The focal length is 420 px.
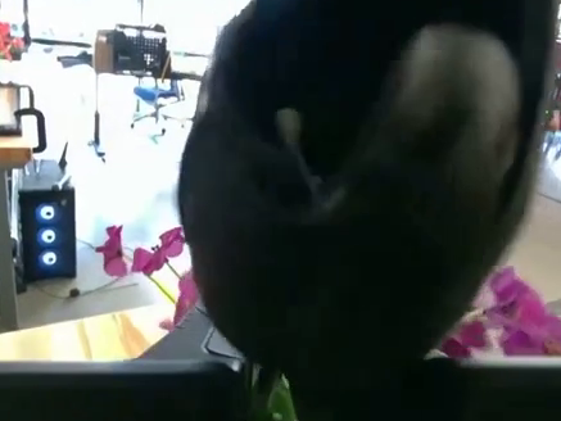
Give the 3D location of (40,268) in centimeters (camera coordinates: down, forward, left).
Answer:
(27.6, 183.8, 112.7)

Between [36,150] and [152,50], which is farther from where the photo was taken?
[152,50]

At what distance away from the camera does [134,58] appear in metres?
3.535

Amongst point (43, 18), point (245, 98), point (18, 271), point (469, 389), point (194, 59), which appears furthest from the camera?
point (194, 59)

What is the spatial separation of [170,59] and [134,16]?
0.477 metres

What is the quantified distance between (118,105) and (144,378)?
4895mm

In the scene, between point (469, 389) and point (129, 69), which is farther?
point (129, 69)

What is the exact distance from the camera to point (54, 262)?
186.2cm

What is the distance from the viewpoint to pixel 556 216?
153.52 inches

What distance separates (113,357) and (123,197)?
2661mm

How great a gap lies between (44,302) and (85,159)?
6.856 feet

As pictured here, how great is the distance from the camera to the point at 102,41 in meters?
3.355

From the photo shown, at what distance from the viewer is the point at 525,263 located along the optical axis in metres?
2.942

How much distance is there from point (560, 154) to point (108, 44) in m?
5.886

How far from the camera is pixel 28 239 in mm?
1761

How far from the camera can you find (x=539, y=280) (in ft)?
9.061

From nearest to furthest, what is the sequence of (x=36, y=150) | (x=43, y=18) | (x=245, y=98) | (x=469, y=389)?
(x=469, y=389)
(x=245, y=98)
(x=36, y=150)
(x=43, y=18)

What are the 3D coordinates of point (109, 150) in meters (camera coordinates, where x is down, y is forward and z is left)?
(-0.577, 3.860, 1.653)

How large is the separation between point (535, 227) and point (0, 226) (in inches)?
148.78

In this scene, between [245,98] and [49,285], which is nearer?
[245,98]

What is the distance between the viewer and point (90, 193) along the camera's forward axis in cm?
290.2

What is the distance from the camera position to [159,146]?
4210 millimetres

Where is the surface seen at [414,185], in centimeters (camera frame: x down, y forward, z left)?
(-0.3, 5.2, -1.6)
